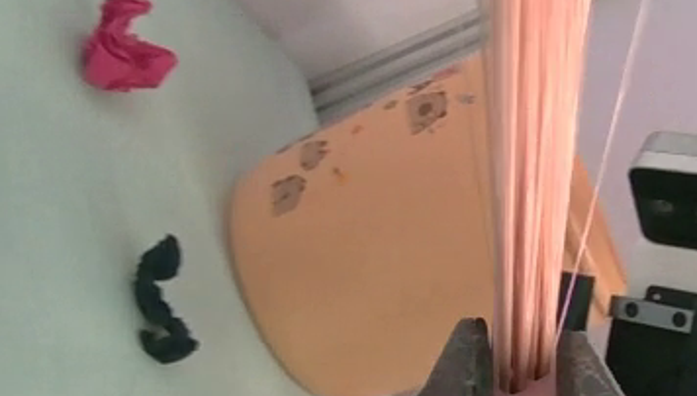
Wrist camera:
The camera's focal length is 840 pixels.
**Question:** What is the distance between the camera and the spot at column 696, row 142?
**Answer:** 29.7 centimetres

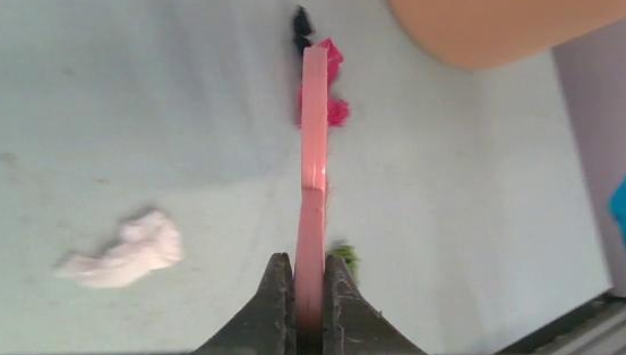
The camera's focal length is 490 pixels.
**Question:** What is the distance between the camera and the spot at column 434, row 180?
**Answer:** 48.2 centimetres

